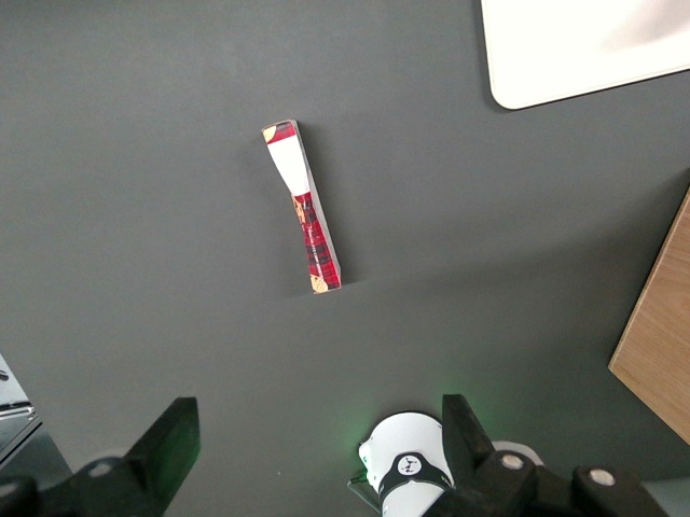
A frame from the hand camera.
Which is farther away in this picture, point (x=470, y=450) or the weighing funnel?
I don't see any weighing funnel in this image.
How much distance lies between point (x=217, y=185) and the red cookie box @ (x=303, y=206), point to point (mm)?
approximately 163 mm
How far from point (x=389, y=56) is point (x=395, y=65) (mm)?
approximately 13 mm
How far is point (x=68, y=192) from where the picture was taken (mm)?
approximately 643 mm
